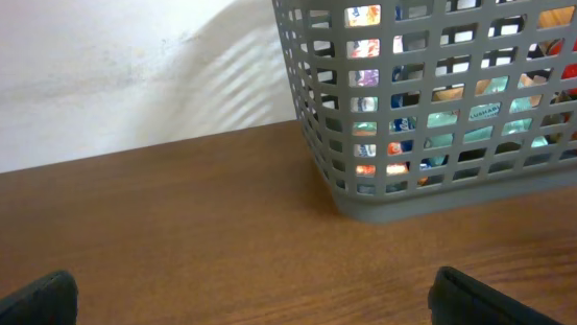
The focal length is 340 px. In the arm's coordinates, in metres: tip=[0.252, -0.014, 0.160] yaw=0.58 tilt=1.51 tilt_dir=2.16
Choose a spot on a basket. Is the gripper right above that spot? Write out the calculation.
Basket: at (447, 111)
Going straight down, the gripper lands: below the image
Offset right in the image: about 0.146 m
Offset up in the image: about 0.202 m
Image right, in the arm's axes = (cos(yaw), sin(yaw)) = (cos(0.58), sin(0.58)) = (0.836, 0.548)
Image up, in the arm's axes = (-sin(yaw), cos(yaw)) = (-0.548, 0.836)
Move = offset right * image right + offset up * image up = 0.146 * (0.836, 0.548) + 0.202 * (-0.548, 0.836) = (0.011, 0.249) m
Goal = tip + move = (0.252, -0.014) + (0.011, 0.249) = (0.263, 0.235) m
Length of the move = sqrt(0.011^2 + 0.249^2) = 0.249 m
Lined up (within 0.02 m)? 0.249 >= 0.02, so no
